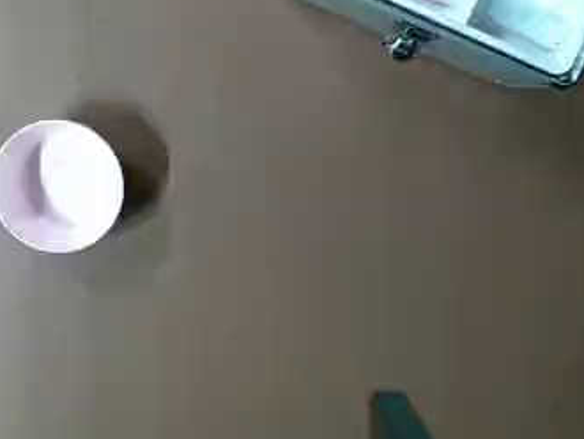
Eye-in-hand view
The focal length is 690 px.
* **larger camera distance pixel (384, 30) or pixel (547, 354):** pixel (547, 354)
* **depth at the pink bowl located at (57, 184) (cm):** 63
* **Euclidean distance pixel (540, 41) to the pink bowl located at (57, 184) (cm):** 43
